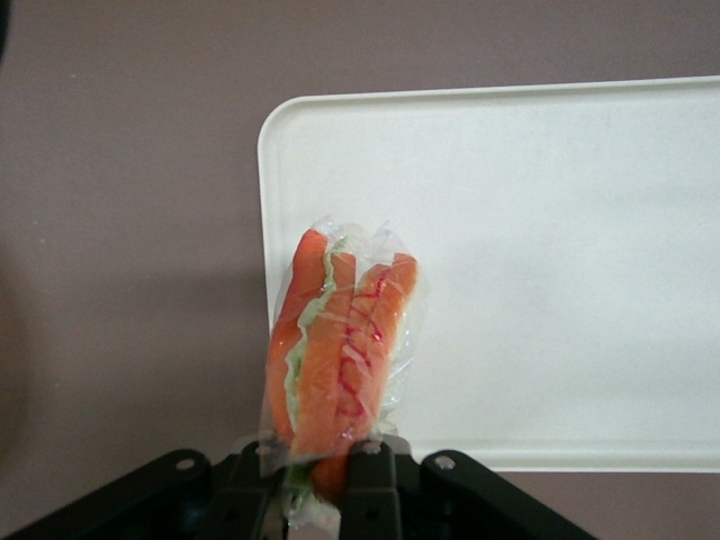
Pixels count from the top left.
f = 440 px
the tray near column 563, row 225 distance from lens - 11.7 inches
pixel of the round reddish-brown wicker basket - Round reddish-brown wicker basket not visible
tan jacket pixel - Tan jacket not found
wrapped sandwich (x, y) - column 341, row 349
